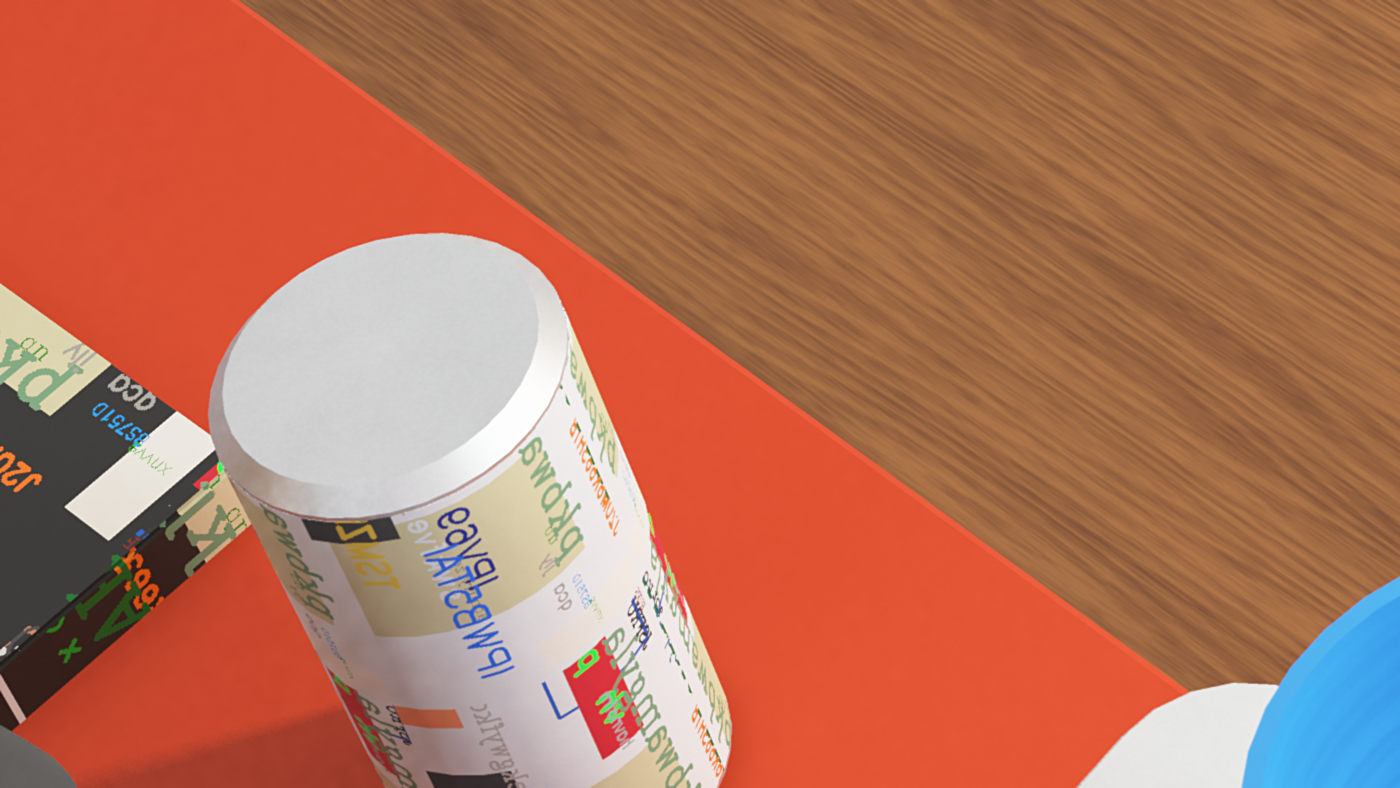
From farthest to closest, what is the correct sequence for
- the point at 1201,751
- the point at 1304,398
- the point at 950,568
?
the point at 1304,398 → the point at 950,568 → the point at 1201,751

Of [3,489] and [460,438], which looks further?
[3,489]

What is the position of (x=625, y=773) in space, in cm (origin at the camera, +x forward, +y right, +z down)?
(93.0, -1.4, 7.0)

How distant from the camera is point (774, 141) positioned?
6.440ft

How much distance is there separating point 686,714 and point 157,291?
208 mm

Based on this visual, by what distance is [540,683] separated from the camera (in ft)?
2.969

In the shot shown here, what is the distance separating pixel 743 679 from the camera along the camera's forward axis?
978 mm

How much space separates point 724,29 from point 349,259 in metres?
1.117

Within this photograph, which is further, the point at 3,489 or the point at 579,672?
the point at 3,489

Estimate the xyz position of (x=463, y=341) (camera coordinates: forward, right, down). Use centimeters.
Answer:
(88.3, -4.1, -0.9)

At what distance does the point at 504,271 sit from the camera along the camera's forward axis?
0.892 metres

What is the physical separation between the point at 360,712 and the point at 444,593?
4.9cm

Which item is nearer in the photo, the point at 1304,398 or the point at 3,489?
the point at 3,489

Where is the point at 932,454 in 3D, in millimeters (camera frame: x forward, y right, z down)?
(1835, 84, 22)

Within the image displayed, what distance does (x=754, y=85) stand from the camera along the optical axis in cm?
198.6

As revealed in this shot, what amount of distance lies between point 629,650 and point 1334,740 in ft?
0.697

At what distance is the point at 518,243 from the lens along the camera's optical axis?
3.521 feet

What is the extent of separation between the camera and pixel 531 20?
6.711 feet

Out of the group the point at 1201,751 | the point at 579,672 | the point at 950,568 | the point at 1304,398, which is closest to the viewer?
the point at 1201,751

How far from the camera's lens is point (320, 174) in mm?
1103

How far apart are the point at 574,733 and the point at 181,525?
0.141m

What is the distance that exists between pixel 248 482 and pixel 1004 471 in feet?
3.151

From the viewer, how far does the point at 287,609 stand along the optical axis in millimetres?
1021
